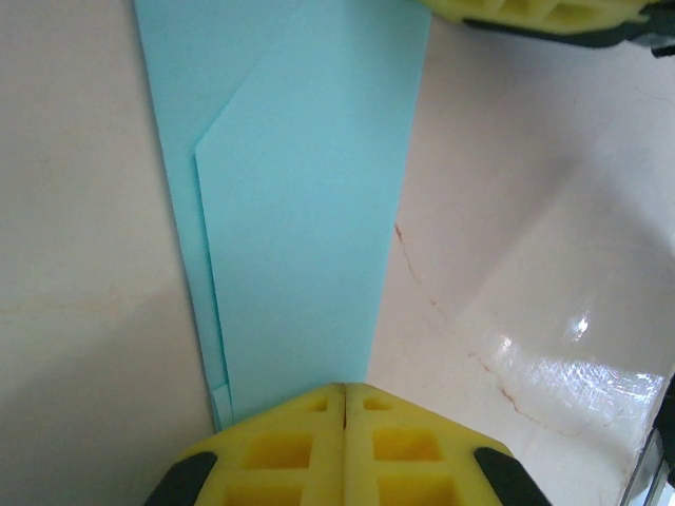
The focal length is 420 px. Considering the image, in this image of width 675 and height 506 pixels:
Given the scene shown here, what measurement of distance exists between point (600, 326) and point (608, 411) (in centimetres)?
4.4

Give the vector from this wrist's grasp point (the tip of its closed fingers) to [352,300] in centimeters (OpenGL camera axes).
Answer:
(0.2, 2.4, -0.3)

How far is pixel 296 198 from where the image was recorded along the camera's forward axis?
0.282ft

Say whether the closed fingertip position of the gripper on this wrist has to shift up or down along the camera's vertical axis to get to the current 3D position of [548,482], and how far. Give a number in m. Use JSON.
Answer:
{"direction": "down", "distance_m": 0.054}

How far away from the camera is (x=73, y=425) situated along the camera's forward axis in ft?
0.213

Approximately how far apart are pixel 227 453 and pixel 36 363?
0.032m

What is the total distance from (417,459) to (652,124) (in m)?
0.209

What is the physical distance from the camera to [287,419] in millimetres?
74

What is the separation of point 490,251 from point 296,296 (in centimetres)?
6.9

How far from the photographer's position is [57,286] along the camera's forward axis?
6.3 cm

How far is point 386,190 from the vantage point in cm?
10.0

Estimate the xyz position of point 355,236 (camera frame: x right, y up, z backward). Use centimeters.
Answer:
(0.4, 0.4, -9.6)

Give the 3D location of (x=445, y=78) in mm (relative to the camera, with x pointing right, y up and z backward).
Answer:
(29, 46, -110)

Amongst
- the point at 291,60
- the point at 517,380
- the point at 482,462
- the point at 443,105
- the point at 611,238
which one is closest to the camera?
the point at 482,462

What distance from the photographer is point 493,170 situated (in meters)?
0.125

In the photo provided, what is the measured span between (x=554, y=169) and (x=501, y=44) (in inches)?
1.91

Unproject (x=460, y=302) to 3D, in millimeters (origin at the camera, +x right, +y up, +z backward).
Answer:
(35, -14, -119)

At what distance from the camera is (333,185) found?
0.091 metres

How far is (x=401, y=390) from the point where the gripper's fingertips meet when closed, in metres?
0.020

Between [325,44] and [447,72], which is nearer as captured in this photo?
[325,44]

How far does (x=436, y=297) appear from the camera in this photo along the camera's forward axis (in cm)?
11.3

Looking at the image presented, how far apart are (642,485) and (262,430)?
0.251m

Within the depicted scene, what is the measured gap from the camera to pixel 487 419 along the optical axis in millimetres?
132

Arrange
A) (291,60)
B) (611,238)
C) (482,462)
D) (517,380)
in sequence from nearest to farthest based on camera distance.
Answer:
1. (482,462)
2. (291,60)
3. (517,380)
4. (611,238)

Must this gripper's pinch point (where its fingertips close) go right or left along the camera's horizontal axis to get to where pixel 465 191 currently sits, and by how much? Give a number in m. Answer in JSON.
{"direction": "right", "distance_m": 0.035}

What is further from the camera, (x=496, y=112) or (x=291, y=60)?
(x=496, y=112)

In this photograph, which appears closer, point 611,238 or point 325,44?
point 325,44
